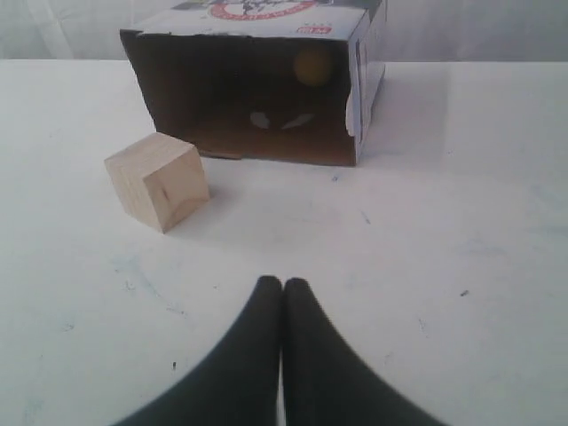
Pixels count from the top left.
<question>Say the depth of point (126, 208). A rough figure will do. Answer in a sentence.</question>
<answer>That's 17 inches.</answer>
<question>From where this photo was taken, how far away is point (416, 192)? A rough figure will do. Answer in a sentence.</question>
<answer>The depth is 16 inches.</answer>
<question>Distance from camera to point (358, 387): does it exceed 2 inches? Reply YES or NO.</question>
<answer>YES</answer>
